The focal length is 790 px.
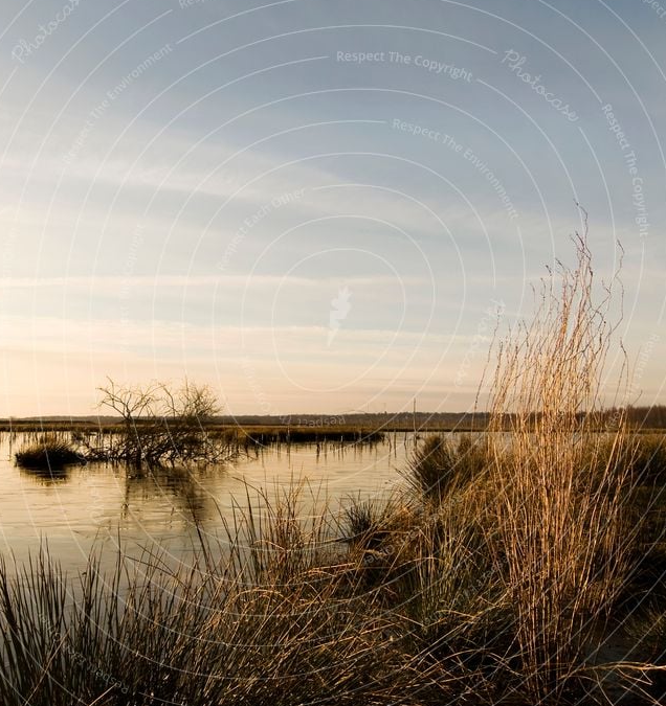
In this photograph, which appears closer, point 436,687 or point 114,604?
point 114,604

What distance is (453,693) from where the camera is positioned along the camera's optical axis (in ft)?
12.5

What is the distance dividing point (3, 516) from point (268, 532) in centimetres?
788

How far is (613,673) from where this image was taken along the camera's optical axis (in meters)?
4.39

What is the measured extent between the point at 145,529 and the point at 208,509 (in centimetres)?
206

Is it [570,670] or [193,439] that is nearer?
[570,670]

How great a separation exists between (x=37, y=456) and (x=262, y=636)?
16.9m

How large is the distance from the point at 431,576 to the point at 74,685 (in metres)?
2.22

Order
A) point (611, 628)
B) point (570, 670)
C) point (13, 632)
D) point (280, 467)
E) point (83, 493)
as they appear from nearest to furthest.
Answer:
point (13, 632), point (570, 670), point (611, 628), point (83, 493), point (280, 467)

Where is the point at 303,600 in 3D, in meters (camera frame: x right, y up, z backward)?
(-0.15, -1.26, -3.99)

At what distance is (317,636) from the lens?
12.5ft

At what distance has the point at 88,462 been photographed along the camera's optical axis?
62.7 ft

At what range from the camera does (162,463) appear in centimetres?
1904

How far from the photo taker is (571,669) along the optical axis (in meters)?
3.78

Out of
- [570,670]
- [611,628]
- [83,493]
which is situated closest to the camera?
[570,670]

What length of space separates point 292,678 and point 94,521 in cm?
840

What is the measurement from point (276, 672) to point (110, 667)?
0.71 metres

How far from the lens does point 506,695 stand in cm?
382

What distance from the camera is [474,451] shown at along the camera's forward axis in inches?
321

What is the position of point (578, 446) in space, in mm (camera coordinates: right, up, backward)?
(1197, -456, -3831)

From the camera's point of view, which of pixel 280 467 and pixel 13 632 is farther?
pixel 280 467

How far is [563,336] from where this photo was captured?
152 inches

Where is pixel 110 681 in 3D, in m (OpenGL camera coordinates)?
(-0.91, -1.35, -3.25)
